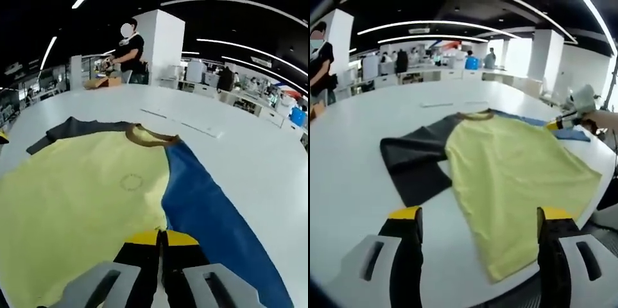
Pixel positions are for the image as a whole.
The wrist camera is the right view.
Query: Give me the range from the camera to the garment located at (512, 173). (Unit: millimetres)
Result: 252 mm.
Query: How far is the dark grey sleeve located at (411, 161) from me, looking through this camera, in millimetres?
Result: 257 mm or so.
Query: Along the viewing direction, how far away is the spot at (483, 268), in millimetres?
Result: Its depth is about 123 mm.
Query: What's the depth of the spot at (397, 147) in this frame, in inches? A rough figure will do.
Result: That's 11 in.
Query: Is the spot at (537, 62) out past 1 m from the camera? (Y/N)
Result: Y
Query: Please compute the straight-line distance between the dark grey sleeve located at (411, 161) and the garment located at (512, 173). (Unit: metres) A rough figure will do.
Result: approx 0.20 m
